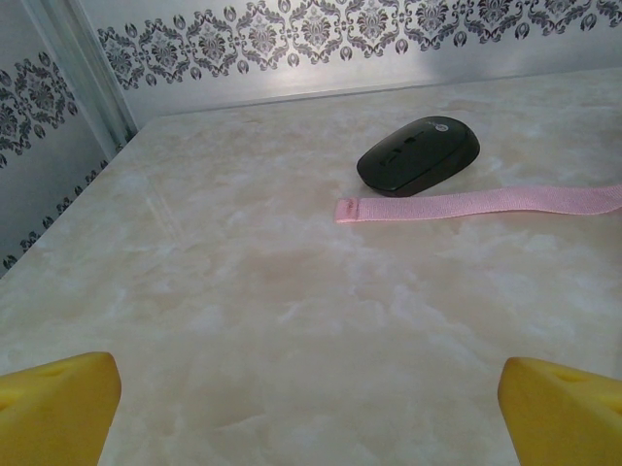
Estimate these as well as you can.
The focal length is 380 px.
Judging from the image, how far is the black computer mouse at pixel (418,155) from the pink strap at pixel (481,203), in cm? 5.5 centimetres
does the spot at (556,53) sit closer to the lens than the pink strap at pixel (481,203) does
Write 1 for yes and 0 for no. 0
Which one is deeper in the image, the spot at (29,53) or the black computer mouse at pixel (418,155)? The spot at (29,53)
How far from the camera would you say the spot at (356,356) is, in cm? 18.9 centimetres
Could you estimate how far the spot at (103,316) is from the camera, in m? 0.237 metres
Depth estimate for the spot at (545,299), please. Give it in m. 0.195 metres
